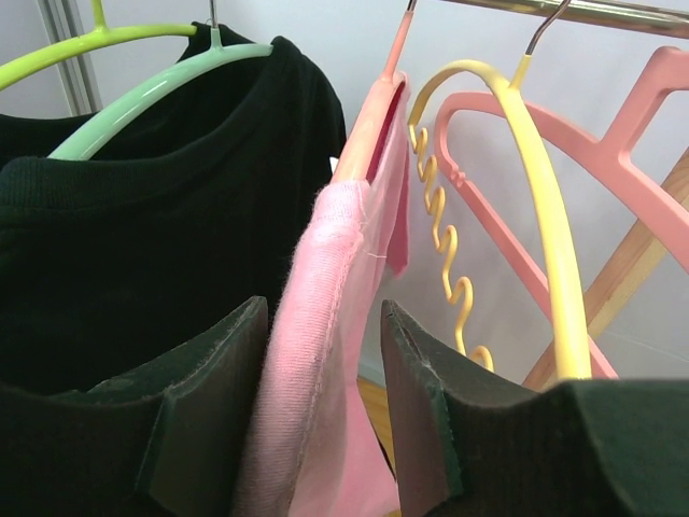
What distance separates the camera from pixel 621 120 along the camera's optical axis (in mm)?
211

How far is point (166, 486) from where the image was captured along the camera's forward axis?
0.066 m

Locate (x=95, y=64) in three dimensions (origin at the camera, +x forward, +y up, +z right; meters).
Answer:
(0.570, 0.264, -0.338)

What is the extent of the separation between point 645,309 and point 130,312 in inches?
20.02

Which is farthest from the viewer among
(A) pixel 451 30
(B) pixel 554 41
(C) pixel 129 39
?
(A) pixel 451 30

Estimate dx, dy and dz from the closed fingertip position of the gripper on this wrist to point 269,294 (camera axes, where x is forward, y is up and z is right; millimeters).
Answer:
(158, -9, -46)

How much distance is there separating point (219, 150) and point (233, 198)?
32 mm

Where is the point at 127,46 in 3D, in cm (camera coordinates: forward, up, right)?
(53.3, 26.8, -27.5)

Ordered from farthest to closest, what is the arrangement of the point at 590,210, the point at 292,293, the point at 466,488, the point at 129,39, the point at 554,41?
1. the point at 590,210
2. the point at 554,41
3. the point at 129,39
4. the point at 292,293
5. the point at 466,488

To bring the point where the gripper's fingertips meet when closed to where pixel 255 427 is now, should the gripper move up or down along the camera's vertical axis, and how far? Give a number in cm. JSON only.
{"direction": "down", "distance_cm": 2.4}

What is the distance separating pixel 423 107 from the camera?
0.407 meters

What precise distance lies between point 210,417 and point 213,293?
167 millimetres

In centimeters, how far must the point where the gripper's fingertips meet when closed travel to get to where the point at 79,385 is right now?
10.8

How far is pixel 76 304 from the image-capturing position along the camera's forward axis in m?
0.161

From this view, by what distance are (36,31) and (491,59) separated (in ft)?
1.814

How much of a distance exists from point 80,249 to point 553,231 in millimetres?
176

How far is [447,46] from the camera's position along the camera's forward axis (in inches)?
15.52

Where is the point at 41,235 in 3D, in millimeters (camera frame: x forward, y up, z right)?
(142, 7, -102)

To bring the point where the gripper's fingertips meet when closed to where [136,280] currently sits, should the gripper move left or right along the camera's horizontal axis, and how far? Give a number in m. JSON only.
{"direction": "left", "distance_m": 0.086}

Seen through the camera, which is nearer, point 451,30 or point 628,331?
point 451,30

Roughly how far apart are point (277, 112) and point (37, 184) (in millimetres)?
147

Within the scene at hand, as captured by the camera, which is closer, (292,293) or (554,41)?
(292,293)

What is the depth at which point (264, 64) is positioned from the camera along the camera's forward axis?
0.245 m

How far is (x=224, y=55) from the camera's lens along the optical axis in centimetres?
20.8

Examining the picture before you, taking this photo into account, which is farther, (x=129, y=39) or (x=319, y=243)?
(x=129, y=39)

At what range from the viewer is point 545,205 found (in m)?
0.159

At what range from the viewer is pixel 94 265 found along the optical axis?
6.49 inches
